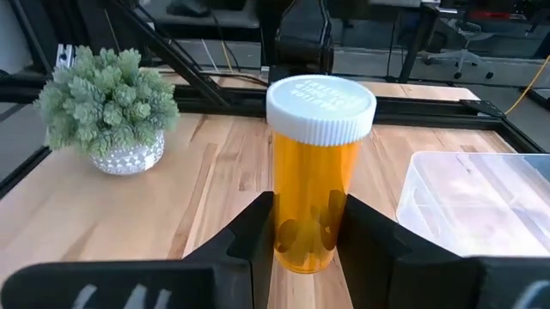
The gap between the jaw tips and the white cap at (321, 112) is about 5 cm.
